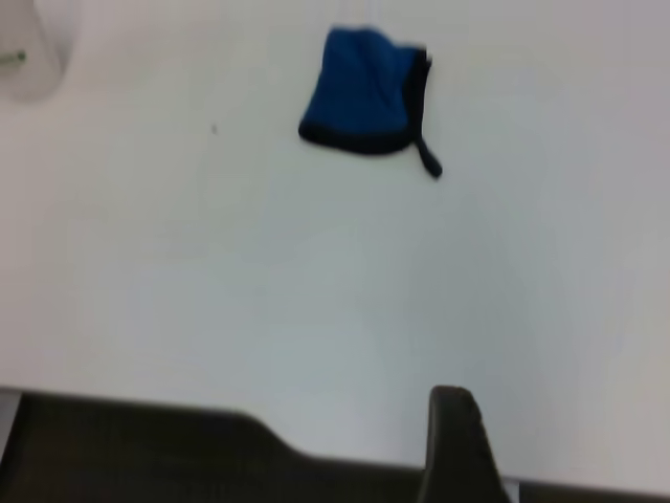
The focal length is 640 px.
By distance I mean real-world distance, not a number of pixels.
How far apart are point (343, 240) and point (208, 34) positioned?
0.26 metres

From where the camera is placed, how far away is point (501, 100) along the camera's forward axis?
1.883ft

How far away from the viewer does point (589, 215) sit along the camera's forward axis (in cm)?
52.0

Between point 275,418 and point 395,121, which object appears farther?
point 395,121

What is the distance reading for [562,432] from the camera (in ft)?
1.47

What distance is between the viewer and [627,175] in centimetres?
53.4

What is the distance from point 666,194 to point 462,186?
16.4cm

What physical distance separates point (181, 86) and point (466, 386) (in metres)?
0.37

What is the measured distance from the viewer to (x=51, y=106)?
0.60 meters

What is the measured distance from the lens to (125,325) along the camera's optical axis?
500 millimetres

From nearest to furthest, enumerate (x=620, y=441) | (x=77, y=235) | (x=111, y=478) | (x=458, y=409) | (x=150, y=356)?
(x=458, y=409)
(x=620, y=441)
(x=150, y=356)
(x=77, y=235)
(x=111, y=478)

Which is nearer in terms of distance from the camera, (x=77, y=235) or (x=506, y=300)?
(x=506, y=300)

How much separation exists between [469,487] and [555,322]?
0.42m

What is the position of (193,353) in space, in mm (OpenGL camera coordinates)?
(-104, -74, -487)

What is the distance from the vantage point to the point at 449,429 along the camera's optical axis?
0.11 meters

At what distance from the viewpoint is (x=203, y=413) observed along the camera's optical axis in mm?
475

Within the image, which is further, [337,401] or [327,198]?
[327,198]

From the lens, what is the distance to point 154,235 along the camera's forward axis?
1.750ft

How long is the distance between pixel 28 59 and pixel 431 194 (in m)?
0.36

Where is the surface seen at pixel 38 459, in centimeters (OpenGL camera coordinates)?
(-51.7, -36.0, -114.2)

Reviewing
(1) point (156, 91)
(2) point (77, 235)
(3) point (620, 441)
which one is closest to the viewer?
(3) point (620, 441)

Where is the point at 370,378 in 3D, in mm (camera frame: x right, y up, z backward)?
(30, -90, -470)

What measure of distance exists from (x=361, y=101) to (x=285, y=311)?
0.20 metres
